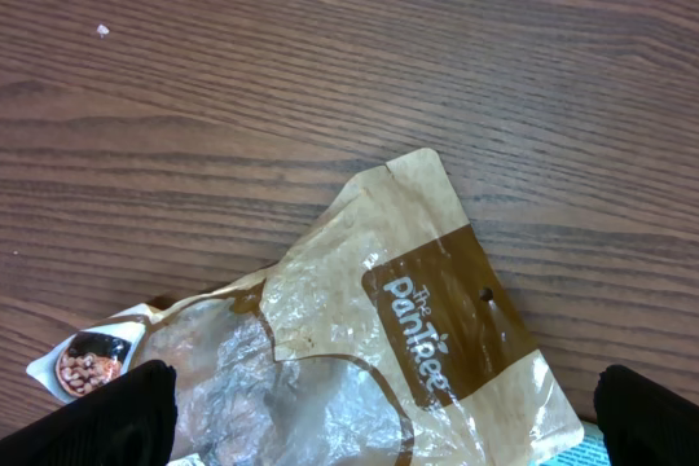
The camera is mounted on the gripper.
the snack bag at 355,360 sideways correction	2 centimeters to the left
viewer distance to the snack bag at 355,360	19 centimeters
